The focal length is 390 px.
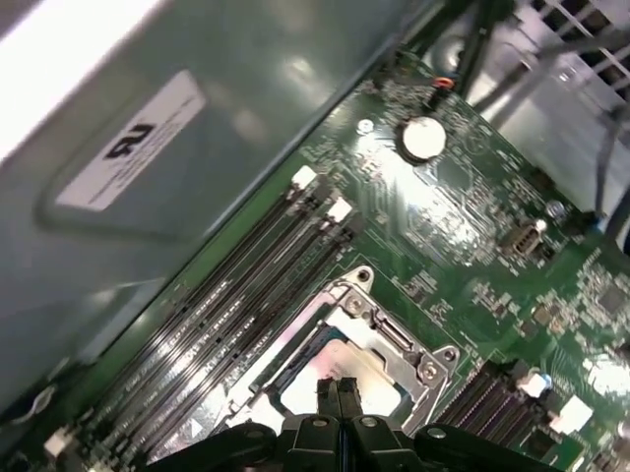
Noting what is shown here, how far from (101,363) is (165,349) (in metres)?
0.029

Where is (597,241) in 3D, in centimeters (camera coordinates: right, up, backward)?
(14.0, -0.1, -19.0)

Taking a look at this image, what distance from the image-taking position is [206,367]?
0.575ft

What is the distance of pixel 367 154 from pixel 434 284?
0.069 metres

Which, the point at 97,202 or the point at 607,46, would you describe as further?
the point at 607,46

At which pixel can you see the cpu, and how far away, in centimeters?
(378, 376), 17.4 centimeters

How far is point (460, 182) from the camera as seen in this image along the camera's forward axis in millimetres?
187

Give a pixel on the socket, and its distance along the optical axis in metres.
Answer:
[395, 335], 0.176 metres

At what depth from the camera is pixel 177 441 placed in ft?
0.572

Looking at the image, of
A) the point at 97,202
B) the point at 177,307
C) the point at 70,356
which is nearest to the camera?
the point at 97,202

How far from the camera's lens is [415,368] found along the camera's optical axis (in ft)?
0.582

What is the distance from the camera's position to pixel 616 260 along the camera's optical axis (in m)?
0.180

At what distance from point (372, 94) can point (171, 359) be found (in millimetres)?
153

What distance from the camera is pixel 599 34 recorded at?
0.182 m

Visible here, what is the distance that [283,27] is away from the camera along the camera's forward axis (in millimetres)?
82

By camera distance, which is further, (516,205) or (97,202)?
(516,205)

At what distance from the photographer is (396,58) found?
0.175 metres

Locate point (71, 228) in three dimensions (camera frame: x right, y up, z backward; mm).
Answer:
(-45, 2, -72)

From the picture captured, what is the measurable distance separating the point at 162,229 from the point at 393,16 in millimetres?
120
